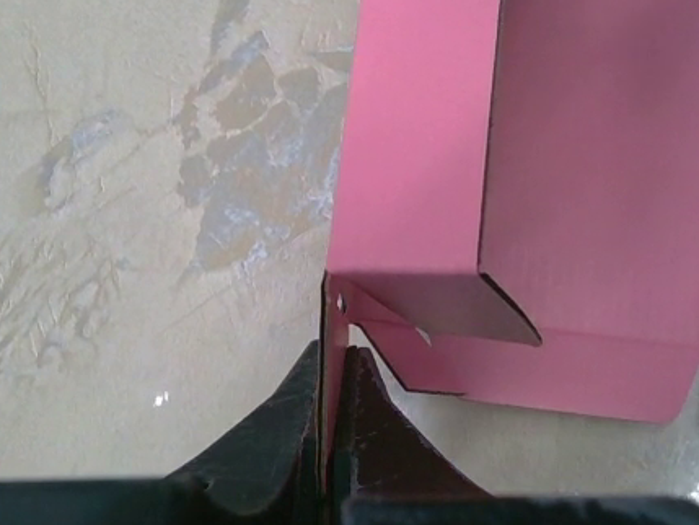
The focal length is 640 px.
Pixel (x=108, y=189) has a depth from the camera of 9.8 inches.
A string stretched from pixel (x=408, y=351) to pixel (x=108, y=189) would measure 5.6 inches.
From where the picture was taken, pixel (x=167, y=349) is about 9.1 inches away.
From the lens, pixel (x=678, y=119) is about 7.0 inches away.
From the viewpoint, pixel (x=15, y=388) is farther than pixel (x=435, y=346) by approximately 2.8 inches.
